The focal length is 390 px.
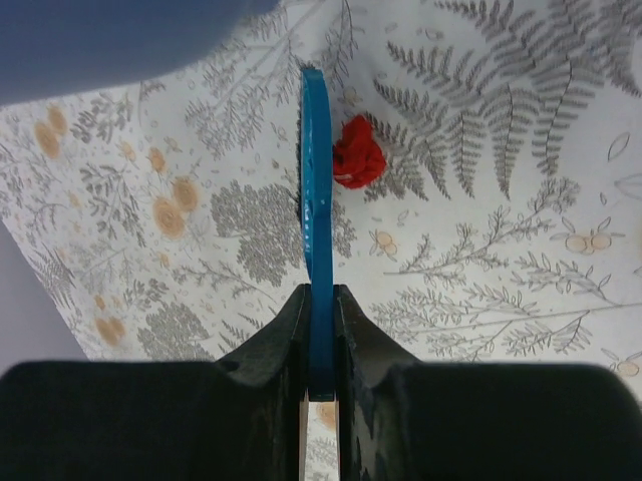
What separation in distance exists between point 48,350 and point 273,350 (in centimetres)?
72.9

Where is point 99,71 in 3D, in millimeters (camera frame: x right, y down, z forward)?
(-105, -81, 181)

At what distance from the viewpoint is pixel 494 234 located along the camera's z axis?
8.52 inches

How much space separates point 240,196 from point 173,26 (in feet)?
0.451

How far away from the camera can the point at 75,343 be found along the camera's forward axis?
24.62 inches

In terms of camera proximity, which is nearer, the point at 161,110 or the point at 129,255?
the point at 161,110

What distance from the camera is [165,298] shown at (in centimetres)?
42.1

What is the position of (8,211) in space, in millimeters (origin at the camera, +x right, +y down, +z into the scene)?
(-443, -46, 544)

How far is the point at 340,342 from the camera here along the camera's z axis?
0.102 meters

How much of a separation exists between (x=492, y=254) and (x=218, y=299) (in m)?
0.252

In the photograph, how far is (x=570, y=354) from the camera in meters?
0.222

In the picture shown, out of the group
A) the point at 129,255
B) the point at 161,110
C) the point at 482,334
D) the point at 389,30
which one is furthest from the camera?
the point at 129,255

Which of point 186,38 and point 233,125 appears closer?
point 186,38

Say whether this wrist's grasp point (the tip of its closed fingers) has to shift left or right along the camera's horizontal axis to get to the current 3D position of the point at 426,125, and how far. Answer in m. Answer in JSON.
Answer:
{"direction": "right", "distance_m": 0.057}

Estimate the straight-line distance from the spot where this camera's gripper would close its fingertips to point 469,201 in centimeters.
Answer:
11.4

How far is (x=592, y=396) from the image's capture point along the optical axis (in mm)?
32

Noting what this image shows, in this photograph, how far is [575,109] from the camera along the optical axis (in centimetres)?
17.5

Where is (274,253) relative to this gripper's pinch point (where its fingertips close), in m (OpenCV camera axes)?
(-0.038, -0.013, 0.160)

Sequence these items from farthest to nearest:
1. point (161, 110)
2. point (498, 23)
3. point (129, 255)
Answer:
point (129, 255)
point (161, 110)
point (498, 23)

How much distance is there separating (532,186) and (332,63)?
0.127m

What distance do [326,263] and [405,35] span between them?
13.3 cm

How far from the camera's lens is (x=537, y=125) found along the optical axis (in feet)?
0.607

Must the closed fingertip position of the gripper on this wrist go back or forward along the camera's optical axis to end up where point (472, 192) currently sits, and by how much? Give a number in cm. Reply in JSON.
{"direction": "forward", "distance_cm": 6.4}

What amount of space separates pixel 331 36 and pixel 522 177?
12.8 cm

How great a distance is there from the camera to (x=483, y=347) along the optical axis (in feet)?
0.816

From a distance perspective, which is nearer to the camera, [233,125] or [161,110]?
[233,125]

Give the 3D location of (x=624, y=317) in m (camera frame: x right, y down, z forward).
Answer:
(0.154, 0.037, 0.200)
